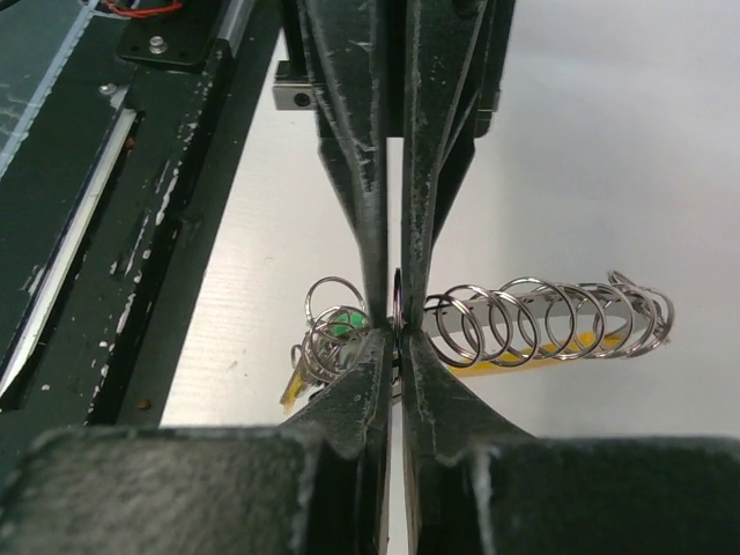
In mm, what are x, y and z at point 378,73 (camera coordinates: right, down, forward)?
(2, -50, 122)

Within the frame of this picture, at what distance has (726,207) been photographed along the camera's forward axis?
1.194 feet

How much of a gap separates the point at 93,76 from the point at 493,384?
15.28 inches

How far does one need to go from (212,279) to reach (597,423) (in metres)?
0.267

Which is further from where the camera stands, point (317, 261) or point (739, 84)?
point (739, 84)

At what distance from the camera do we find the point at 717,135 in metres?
0.392

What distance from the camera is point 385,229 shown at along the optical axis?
0.127 meters

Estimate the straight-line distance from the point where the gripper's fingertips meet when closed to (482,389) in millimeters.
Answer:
181

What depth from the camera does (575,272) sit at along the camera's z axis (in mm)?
343

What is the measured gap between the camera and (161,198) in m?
0.364

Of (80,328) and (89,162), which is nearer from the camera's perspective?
(80,328)

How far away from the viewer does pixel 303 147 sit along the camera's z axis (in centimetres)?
38.6

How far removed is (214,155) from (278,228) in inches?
3.54

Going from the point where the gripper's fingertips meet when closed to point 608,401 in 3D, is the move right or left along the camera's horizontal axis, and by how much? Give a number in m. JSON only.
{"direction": "right", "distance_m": 0.144}

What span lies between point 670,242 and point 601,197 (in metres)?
0.059

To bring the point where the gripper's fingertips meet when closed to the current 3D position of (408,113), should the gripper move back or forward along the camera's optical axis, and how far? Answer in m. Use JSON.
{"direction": "back", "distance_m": 0.026}

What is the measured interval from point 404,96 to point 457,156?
0.045m

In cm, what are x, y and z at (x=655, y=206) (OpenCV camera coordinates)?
(21.8, -5.4, 36.4)

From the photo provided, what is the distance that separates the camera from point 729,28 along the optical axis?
0.443 metres

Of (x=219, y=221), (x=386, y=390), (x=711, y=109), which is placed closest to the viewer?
(x=386, y=390)

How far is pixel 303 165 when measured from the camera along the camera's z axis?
1.242 ft

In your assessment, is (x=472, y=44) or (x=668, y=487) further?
(x=472, y=44)

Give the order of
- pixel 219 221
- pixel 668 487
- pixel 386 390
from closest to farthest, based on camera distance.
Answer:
pixel 668 487
pixel 386 390
pixel 219 221

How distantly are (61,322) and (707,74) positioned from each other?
54.6cm

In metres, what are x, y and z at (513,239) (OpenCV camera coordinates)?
(0.104, -0.027, 0.353)

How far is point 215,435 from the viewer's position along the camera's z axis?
35 mm

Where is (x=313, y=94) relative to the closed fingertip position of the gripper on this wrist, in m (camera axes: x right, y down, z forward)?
(-0.026, -0.076, 0.011)
